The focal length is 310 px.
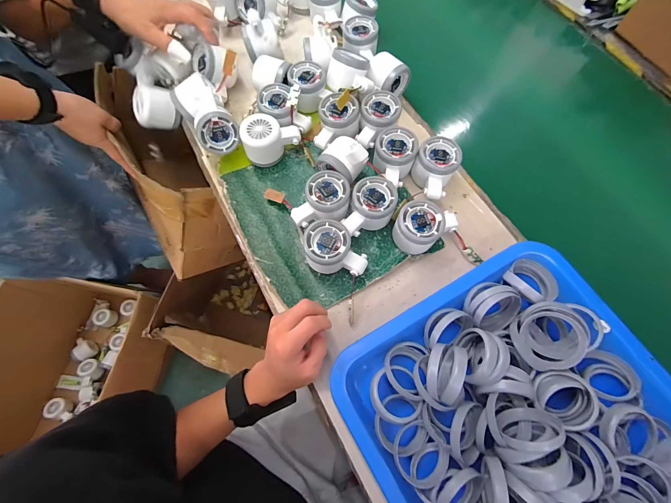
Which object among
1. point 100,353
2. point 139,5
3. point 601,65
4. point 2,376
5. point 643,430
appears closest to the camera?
point 643,430

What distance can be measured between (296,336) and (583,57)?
84.9 cm

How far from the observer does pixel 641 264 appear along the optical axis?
3.020 feet

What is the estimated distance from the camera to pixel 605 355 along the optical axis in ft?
1.20

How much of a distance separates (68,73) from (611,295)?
170.1 centimetres

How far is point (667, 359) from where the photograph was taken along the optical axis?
3.250 ft

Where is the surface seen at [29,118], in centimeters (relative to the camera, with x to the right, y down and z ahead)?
(-40.5, -17.6, 41.2)

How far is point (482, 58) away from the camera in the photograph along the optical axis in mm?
919

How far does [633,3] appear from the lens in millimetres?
583

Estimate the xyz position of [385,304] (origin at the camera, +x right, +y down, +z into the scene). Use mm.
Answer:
(65, 69, 402)

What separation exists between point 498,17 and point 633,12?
34.2cm

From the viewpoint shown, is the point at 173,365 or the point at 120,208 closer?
the point at 120,208

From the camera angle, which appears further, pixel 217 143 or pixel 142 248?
pixel 142 248

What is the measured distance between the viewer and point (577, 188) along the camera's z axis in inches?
36.47

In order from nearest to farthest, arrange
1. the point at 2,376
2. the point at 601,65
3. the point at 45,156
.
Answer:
the point at 45,156, the point at 601,65, the point at 2,376

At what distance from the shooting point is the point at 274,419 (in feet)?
1.72

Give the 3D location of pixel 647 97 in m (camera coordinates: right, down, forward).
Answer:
(0.573, -0.282, 0.570)

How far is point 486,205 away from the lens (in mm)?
457

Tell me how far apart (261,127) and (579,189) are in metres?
0.95

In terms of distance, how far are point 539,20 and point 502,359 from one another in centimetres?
77.5

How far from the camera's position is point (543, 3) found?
2.169 ft

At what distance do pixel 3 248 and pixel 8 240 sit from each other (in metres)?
0.02

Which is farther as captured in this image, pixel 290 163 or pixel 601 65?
pixel 601 65
